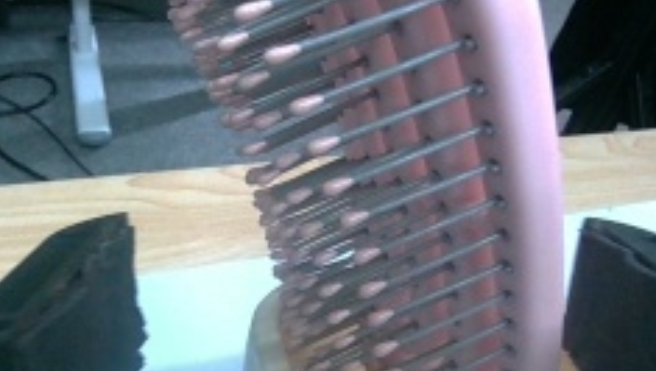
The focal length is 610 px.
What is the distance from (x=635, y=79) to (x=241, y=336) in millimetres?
1313

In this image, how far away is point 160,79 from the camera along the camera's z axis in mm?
1517

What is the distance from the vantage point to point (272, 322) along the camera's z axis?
0.129 meters

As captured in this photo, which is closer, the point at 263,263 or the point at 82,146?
the point at 263,263

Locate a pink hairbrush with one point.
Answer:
[375, 163]

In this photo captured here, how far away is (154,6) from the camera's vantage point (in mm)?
1787

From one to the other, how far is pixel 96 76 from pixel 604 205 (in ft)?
4.070

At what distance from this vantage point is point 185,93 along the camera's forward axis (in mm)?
1491

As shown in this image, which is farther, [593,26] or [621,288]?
[593,26]

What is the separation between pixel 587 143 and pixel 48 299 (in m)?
0.481

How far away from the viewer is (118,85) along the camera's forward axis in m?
1.461

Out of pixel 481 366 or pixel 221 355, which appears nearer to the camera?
pixel 481 366

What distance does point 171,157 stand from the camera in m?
1.303

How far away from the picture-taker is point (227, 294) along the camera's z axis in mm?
277

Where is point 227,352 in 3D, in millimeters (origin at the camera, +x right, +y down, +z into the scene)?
(-43, 71, 251)

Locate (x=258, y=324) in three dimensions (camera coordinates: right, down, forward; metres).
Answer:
(-0.015, 0.031, 0.130)

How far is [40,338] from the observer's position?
0.209 feet

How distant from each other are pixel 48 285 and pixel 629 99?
147.2 centimetres
